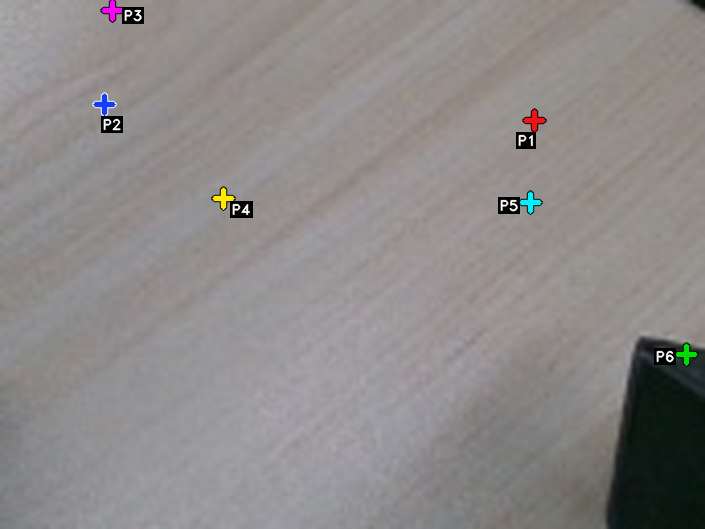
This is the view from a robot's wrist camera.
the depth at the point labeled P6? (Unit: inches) 3.6 inches from the camera.
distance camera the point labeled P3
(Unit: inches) Its depth is about 5.6 inches.
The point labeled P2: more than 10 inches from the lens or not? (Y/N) N
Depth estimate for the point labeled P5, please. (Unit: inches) It's 5.3 inches away.
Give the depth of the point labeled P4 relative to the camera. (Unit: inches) Estimated at 5.0 inches.
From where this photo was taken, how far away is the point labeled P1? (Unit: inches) Somewhere near 5.7 inches.
